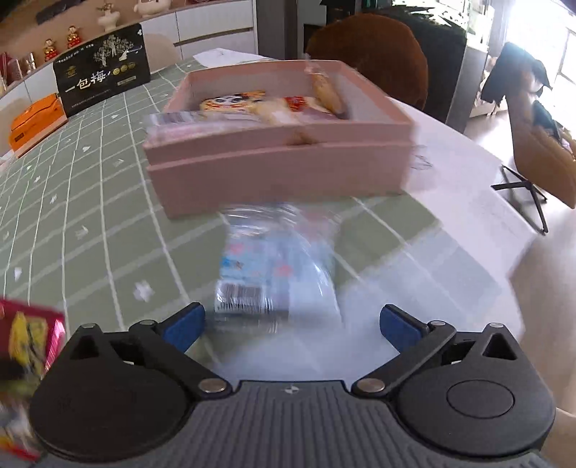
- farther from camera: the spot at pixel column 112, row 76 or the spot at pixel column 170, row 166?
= spot at pixel column 112, row 76
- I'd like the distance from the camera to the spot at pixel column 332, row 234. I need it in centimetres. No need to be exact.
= 19
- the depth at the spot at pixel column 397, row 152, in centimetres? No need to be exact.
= 19
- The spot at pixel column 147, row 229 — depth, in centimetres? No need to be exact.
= 20
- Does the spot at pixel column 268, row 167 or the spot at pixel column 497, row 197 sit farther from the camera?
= spot at pixel column 497, row 197
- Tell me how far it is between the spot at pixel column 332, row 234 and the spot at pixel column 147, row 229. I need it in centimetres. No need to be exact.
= 15
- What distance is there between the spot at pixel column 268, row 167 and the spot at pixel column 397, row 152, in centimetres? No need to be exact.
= 10
